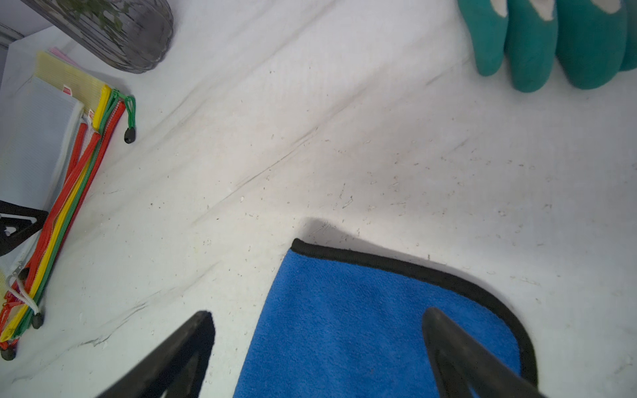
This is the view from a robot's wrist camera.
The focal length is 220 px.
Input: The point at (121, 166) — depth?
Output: 11.5 inches
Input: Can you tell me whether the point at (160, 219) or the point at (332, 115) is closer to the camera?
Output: the point at (332, 115)
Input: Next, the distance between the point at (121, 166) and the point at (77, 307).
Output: 6.9 inches
